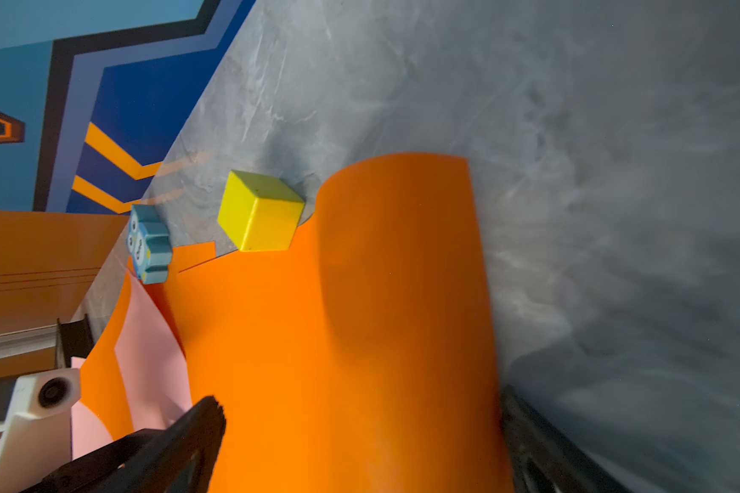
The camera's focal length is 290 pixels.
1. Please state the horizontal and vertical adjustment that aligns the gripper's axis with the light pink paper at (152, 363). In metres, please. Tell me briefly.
Go 0.236 m left and 0.164 m down.
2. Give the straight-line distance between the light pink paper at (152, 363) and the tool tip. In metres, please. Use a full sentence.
The Euclidean distance from the gripper fingertips to the light pink paper at (152, 363) is 0.334 m.
